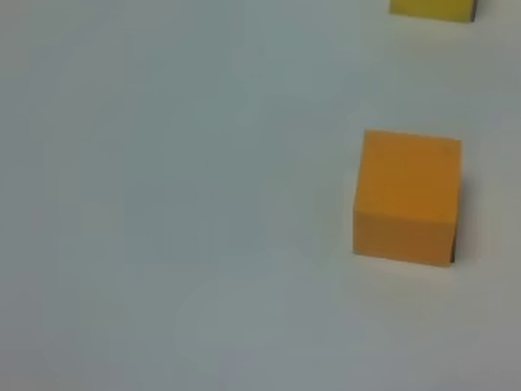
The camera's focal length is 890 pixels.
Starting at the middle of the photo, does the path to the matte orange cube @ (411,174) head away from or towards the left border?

Away from

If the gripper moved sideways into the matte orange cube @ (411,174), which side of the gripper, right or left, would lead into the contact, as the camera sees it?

Right

